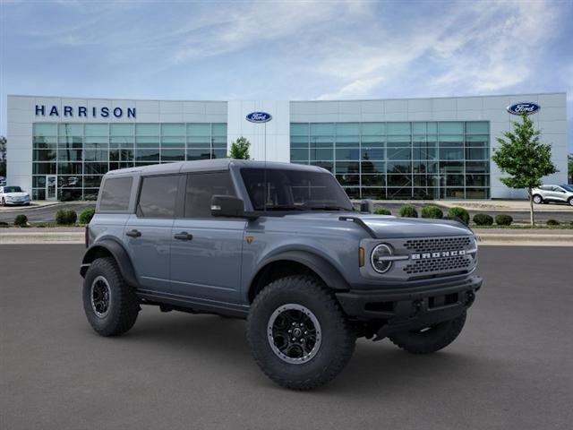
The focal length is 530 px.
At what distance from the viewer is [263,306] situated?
4465 mm

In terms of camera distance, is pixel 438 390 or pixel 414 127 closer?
pixel 438 390

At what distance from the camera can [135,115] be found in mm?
49062

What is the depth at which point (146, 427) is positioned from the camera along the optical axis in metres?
3.60

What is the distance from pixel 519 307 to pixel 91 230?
626 cm

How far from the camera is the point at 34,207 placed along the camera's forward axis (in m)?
41.2

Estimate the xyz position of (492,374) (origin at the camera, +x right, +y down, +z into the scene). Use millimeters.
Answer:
(1889, 1455, 4867)

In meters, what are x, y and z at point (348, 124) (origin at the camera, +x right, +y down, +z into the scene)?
(5.70, -8.33, 48.72)

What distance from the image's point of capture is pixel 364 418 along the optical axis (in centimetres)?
378

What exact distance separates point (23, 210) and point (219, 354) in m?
38.2

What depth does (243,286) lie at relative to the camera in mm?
4844

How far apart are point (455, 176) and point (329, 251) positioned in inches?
1849

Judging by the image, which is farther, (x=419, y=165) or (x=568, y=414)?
(x=419, y=165)

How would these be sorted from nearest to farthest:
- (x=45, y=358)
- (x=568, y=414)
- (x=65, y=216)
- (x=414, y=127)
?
(x=568, y=414), (x=45, y=358), (x=65, y=216), (x=414, y=127)

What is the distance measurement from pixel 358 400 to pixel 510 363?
1.96 m

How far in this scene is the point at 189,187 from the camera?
18.6ft

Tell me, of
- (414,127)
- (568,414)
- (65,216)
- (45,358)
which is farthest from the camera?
(414,127)

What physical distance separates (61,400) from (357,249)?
2578 millimetres

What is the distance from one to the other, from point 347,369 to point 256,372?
33.7 inches

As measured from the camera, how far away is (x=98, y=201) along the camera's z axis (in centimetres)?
685

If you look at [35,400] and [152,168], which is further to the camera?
[152,168]

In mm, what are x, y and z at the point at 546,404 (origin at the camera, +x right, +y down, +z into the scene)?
(1993, 1451, 4074)

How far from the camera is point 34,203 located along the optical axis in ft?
148
